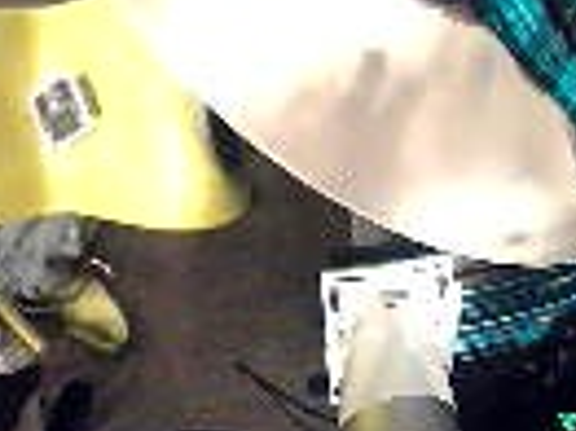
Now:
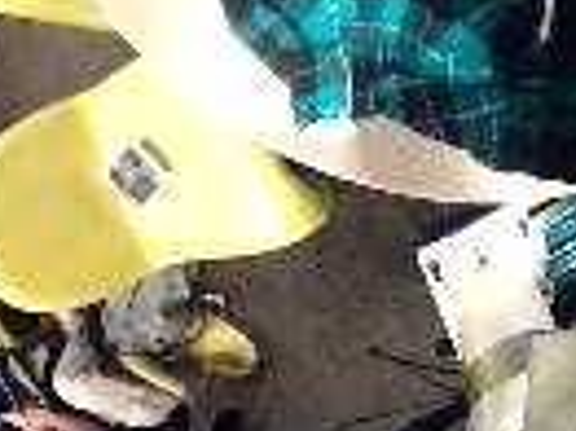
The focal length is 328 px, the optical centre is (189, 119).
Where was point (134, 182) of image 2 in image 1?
[58, 115]
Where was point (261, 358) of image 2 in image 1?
[130, 338]
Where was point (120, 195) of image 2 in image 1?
[39, 126]
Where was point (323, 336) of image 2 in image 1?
[198, 336]
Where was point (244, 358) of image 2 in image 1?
[112, 333]
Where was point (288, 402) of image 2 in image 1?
[142, 392]
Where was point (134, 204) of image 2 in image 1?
[49, 138]
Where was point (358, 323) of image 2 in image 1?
[237, 333]
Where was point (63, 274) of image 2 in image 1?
out of view
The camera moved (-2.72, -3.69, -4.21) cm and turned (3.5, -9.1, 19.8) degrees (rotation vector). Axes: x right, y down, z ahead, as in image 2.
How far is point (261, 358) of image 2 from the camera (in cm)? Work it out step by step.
In image 1: (130, 338)
Lens distortion: too large to triangulate
Depth by eye ≈ 129.4 cm
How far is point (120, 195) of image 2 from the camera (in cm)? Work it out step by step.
In image 1: (39, 126)
Lens distortion: too large to triangulate
Depth by eye ≈ 84.8 cm
